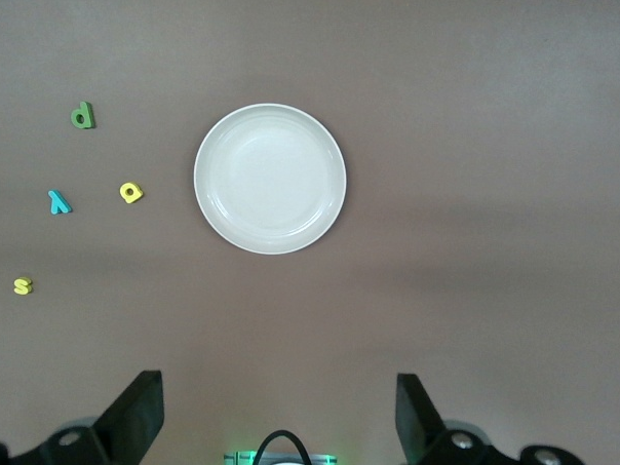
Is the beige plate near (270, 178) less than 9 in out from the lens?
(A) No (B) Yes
(A) No
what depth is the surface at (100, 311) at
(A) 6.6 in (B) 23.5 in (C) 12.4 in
(B) 23.5 in
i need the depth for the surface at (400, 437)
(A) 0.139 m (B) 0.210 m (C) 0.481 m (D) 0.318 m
(A) 0.139 m
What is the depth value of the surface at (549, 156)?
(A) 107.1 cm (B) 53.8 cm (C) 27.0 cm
(B) 53.8 cm
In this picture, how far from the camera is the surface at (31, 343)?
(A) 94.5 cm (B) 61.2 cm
(B) 61.2 cm
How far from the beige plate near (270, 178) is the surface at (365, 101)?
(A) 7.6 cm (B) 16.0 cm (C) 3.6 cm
(B) 16.0 cm
